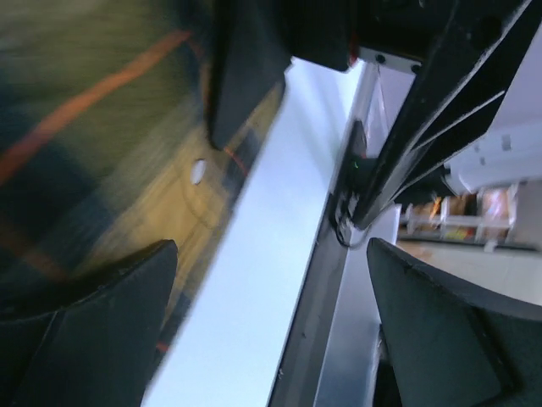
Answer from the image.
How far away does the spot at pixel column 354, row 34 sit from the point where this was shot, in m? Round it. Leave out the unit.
0.17
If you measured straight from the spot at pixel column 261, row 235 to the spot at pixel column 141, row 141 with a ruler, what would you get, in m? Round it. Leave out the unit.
0.15
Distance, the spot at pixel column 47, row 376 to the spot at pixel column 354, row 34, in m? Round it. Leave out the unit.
0.18
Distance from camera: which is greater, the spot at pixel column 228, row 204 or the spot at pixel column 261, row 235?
spot at pixel column 261, row 235
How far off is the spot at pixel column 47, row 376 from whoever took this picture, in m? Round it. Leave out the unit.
0.07
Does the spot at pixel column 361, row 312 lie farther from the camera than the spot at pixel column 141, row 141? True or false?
true
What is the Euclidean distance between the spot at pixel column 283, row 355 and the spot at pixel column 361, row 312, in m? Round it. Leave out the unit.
0.32
